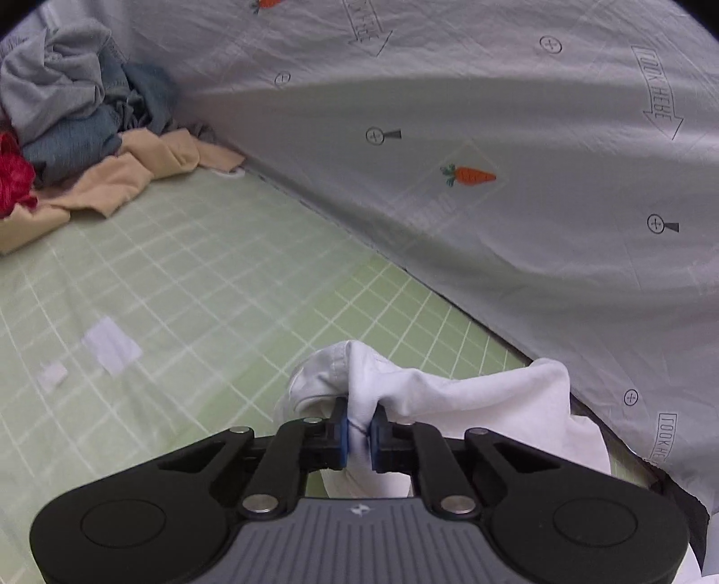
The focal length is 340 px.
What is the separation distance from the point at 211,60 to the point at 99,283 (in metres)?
0.47

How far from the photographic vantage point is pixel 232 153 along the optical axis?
537mm

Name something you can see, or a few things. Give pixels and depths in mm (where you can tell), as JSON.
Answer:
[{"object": "white garment", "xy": [472, 395]}, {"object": "grey carrot-print sheet", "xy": [494, 157], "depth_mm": 380}, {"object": "green grid mat", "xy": [202, 279], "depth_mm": 348}]

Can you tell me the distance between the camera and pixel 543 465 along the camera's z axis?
7.4cm

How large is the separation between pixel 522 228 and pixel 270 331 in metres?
0.36

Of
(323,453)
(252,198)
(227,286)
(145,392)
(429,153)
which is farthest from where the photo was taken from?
(252,198)

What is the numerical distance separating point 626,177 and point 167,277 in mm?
578

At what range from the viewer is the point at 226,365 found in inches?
11.61

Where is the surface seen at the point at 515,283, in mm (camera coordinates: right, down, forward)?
(234, -66, 456)

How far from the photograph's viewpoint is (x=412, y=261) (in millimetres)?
518

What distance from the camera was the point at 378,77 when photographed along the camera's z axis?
36.8cm

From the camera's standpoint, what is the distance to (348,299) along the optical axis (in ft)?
1.39

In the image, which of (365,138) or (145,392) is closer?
(145,392)

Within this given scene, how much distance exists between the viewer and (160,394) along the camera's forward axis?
24.7cm

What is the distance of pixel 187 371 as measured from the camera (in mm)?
272

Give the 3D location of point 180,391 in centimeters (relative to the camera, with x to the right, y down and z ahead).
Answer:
(-15.2, 5.5, 25.7)

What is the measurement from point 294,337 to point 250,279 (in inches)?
3.70

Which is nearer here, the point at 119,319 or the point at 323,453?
the point at 323,453
